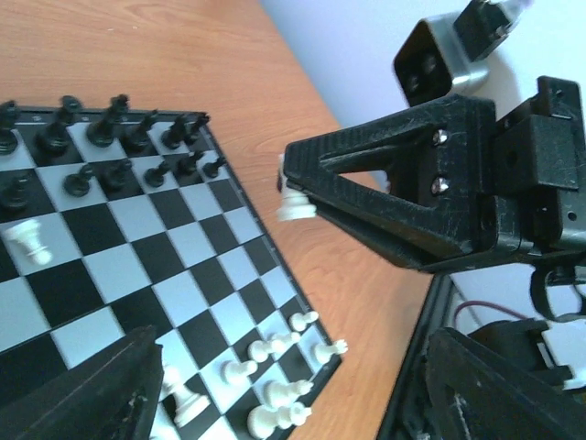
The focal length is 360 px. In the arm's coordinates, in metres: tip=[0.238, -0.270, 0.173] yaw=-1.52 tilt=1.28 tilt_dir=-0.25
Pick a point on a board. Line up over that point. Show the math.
Board: pixel (179, 257)
Where the gripper would land: (89, 432)
Offset right in the image ~ 0.023 m
Offset up in the image ~ 0.116 m
Image right, in the arm's axes = (cos(yaw), sin(yaw)) = (cos(-1.52), sin(-1.52)) = (0.051, -0.999)
Image up, in the arm's axes = (-sin(yaw), cos(yaw)) = (0.999, 0.051)
Move = offset right * image right + offset up * image up = 0.023 * (0.051, -0.999) + 0.116 * (0.999, 0.051) = (0.117, -0.017) m
New position = tip + move = (0.238, -0.270) + (0.117, -0.017) = (0.355, -0.287) m
Length of the move = sqrt(0.117**2 + (-0.017)**2) = 0.118 m
Lined up already (within 0.02 m)? 0.118 >= 0.02, so no
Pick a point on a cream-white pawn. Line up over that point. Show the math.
Cream-white pawn: pixel (265, 421)
Where the gripper would land: (89, 432)
Offset right in the image ~ 0.104 m
Offset up in the image ~ 0.019 m
Image right, in the arm's axes = (cos(yaw), sin(yaw)) = (cos(-1.52), sin(-1.52)) = (0.051, -0.999)
Image up, in the arm's axes = (-sin(yaw), cos(yaw)) = (0.999, 0.051)
Move = offset right * image right + offset up * image up = 0.104 * (0.051, -0.999) + 0.019 * (0.999, 0.051) = (0.024, -0.103) m
New position = tip + move = (0.238, -0.270) + (0.024, -0.103) = (0.262, -0.373) m
Length of the move = sqrt(0.024**2 + (-0.103)**2) = 0.106 m
Lined up already (within 0.02 m)? 0.106 >= 0.02, so no
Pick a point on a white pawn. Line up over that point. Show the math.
White pawn: pixel (324, 352)
Where the gripper would land: (89, 432)
Offset right in the image ~ 0.173 m
Offset up in the image ~ 0.085 m
Image right, in the arm's axes = (cos(yaw), sin(yaw)) = (cos(-1.52), sin(-1.52)) = (0.051, -0.999)
Image up, in the arm's axes = (-sin(yaw), cos(yaw)) = (0.999, 0.051)
Move = offset right * image right + offset up * image up = 0.173 * (0.051, -0.999) + 0.085 * (0.999, 0.051) = (0.094, -0.168) m
New position = tip + move = (0.238, -0.270) + (0.094, -0.168) = (0.332, -0.438) m
Length of the move = sqrt(0.094**2 + (-0.168)**2) = 0.193 m
Lined up already (within 0.02 m)? 0.193 >= 0.02, so no
